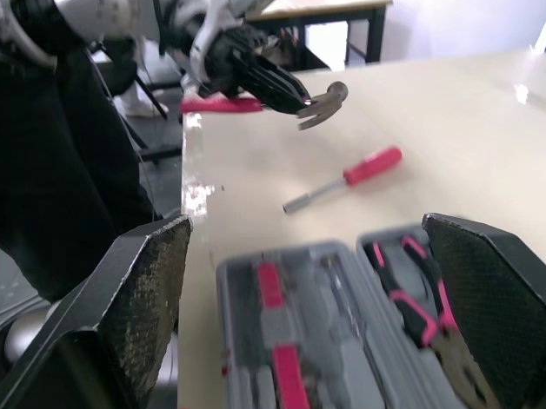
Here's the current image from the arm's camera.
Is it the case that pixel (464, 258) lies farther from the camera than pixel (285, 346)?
No.
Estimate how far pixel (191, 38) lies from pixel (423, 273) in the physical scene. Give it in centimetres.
30.8 cm.
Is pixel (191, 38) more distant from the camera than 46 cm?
No.
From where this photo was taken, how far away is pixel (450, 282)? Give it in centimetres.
8.8 cm.
